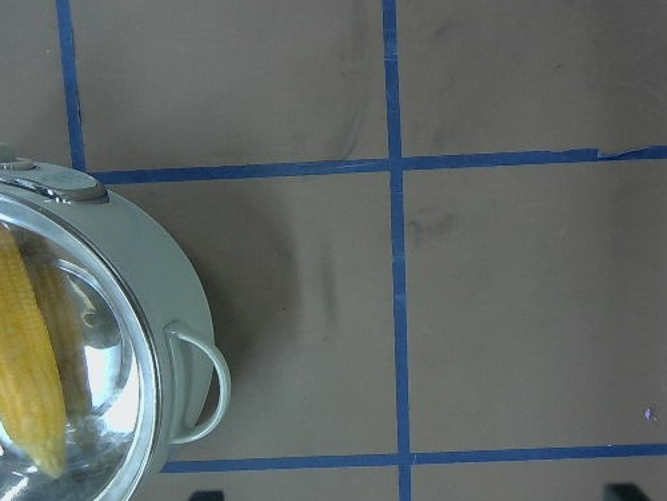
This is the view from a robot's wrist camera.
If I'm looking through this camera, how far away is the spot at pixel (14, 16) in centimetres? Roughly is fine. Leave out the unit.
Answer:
47
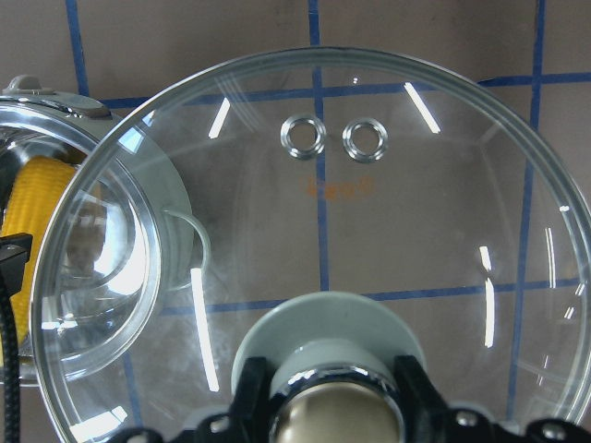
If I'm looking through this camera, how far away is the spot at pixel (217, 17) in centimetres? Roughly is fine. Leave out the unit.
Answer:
43
